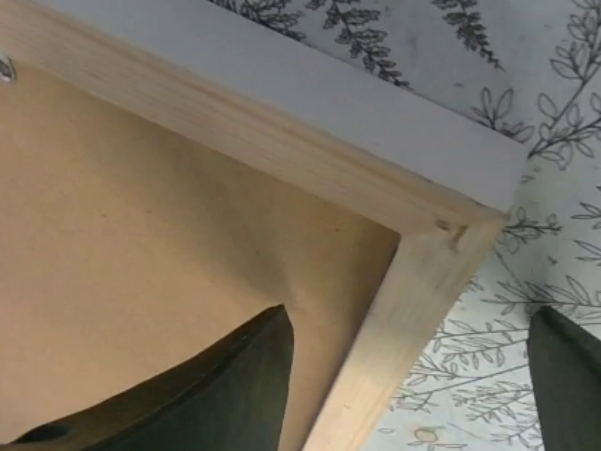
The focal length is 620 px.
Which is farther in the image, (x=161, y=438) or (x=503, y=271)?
(x=503, y=271)

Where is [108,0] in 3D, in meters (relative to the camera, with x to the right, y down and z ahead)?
(-0.032, -0.038, 0.113)

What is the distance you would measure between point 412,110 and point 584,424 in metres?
0.063

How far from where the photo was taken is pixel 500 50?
0.102 metres

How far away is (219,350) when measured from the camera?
0.382 feet

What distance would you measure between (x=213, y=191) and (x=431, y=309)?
56 millimetres

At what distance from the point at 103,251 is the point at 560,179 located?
0.122m

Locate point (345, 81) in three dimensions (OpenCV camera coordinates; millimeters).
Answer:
(9, -26, 114)

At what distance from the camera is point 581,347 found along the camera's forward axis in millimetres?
103

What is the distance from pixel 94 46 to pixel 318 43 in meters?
0.038

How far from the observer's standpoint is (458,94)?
0.365 ft

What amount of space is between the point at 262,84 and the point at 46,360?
17.4cm

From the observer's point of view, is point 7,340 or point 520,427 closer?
point 520,427

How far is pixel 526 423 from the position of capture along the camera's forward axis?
174 mm

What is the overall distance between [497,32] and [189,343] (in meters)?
0.133

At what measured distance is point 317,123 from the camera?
0.104 m

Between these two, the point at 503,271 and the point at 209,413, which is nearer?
the point at 209,413

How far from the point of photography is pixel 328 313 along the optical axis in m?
0.154

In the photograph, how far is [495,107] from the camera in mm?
109

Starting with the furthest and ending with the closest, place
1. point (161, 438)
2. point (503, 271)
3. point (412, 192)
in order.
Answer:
1. point (503, 271)
2. point (412, 192)
3. point (161, 438)

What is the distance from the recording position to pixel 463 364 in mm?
167

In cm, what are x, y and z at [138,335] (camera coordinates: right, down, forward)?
(-4.9, 3.4, 20.1)

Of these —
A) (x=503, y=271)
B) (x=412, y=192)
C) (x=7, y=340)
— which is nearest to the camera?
(x=412, y=192)
